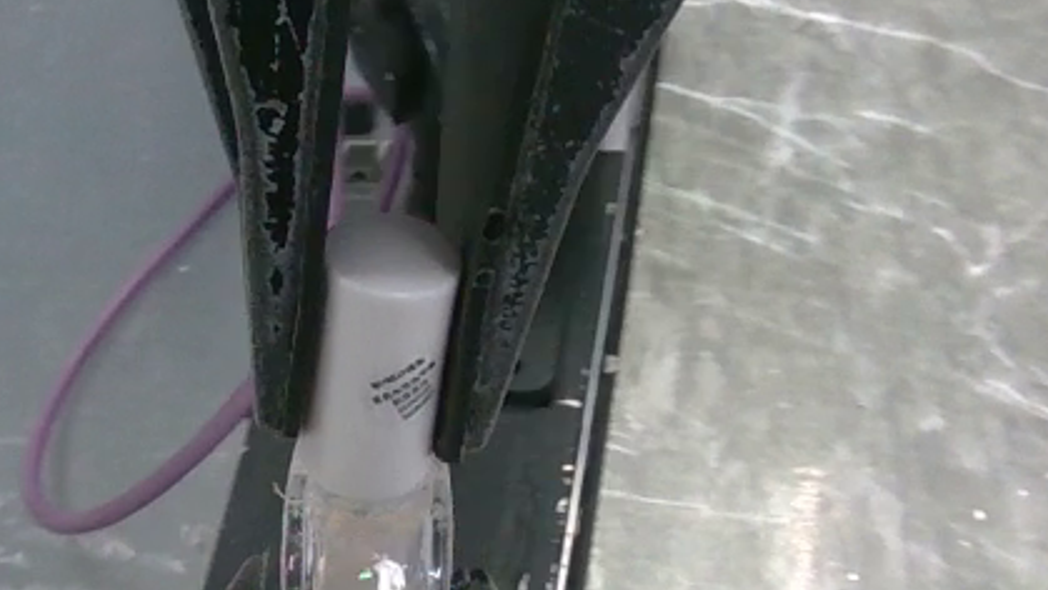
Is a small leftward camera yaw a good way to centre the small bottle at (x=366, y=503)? yes
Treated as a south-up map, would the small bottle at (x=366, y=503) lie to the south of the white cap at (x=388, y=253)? no
